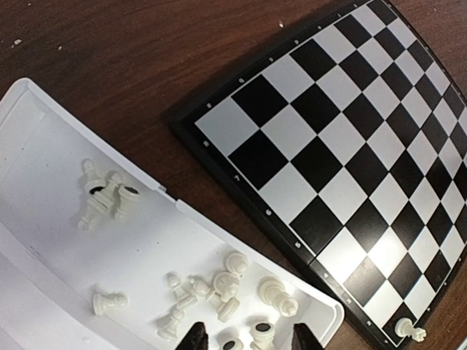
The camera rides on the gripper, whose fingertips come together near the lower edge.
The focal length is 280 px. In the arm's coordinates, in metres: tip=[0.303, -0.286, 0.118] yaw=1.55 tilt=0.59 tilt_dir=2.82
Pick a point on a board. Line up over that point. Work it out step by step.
Board: pixel (346, 141)
Where the gripper would land: (226, 291)
Error right in the picture ≈ 0.094 m
Error up in the picture ≈ 0.107 m
Picture right, in the arm's axes = (cos(yaw), sin(yaw)) = (cos(1.55), sin(1.55)) = (0.021, 1.000)
Picture up, in the arm's axes = (-sin(yaw), cos(yaw)) = (-1.000, 0.021)
Move = error right × picture right + error up × picture up = 0.094 × (0.021, 1.000) + 0.107 × (-1.000, 0.021) = (-0.105, 0.096) m
Target = tip + move = (0.303, -0.286) + (-0.105, 0.096) = (0.198, -0.190) m
Distance to move = √((-0.105)² + 0.096²) = 0.142 m
Lined up already (within 0.02 m)? 0.142 ≥ 0.02, so no
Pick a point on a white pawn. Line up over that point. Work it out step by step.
White pawn: pixel (404, 328)
Where the gripper would land: (226, 291)
Error right in the picture ≈ 0.153 m
Error up in the picture ≈ -0.050 m
Picture right, in the arm's axes = (cos(yaw), sin(yaw)) = (cos(1.55), sin(1.55)) = (0.021, 1.000)
Picture up, in the arm's axes = (-sin(yaw), cos(yaw)) = (-1.000, 0.021)
Move = error right × picture right + error up × picture up = 0.153 × (0.021, 1.000) + (-0.050) × (-1.000, 0.021) = (0.053, 0.152) m
Target = tip + move = (0.303, -0.286) + (0.053, 0.152) = (0.356, -0.134) m
Distance to move = √(0.053² + 0.152²) = 0.161 m
Lined up already (within 0.02 m)? 0.161 ≥ 0.02, so no
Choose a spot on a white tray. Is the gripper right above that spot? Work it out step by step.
White tray: pixel (38, 267)
Where the gripper would land: (226, 291)
Error right in the picture ≈ -0.137 m
Error up in the picture ≈ 0.006 m
Picture right, in the arm's axes = (cos(yaw), sin(yaw)) = (cos(1.55), sin(1.55)) = (0.021, 1.000)
Picture up, in the arm's axes = (-sin(yaw), cos(yaw)) = (-1.000, 0.021)
Move = error right × picture right + error up × picture up = -0.137 × (0.021, 1.000) + 0.006 × (-1.000, 0.021) = (-0.009, -0.137) m
Target = tip + move = (0.303, -0.286) + (-0.009, -0.137) = (0.294, -0.423) m
Distance to move = √((-0.009)² + (-0.137)²) = 0.137 m
Lined up (within 0.02 m)? 0.137 ≥ 0.02, so no
